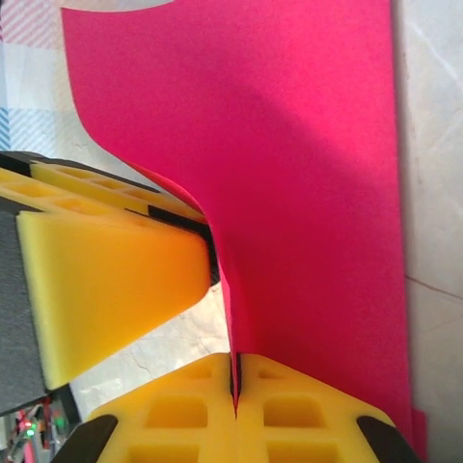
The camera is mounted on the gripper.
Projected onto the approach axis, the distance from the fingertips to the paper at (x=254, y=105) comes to 1in.
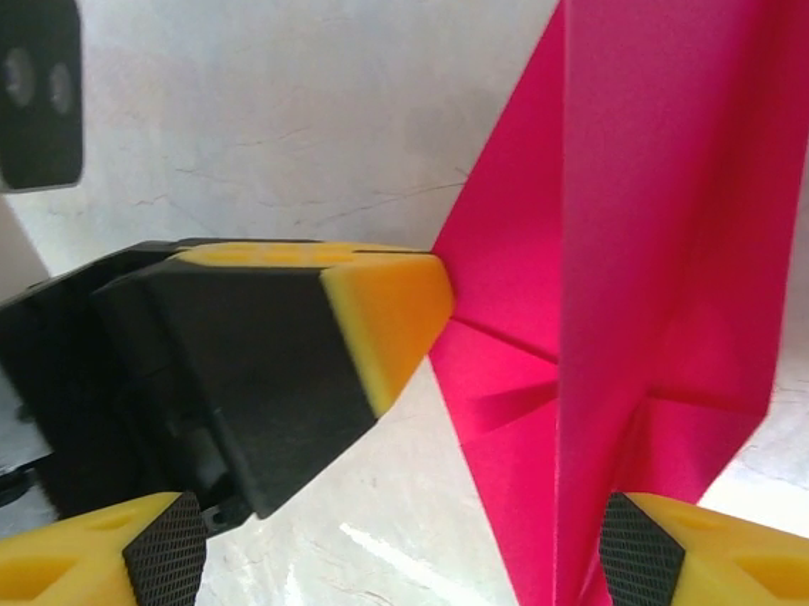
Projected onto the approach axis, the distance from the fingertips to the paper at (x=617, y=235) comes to 2in.
